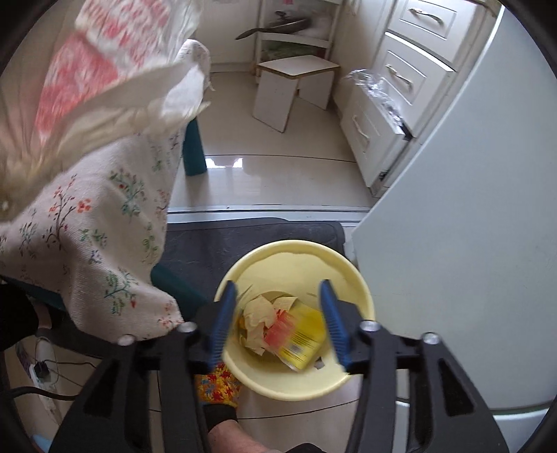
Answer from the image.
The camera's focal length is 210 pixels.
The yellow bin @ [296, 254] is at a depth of 313 mm.
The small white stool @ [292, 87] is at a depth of 610 mm.
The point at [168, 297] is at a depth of 161 mm.
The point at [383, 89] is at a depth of 467 mm.
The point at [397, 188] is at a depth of 322 mm.
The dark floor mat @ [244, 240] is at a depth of 553 mm.
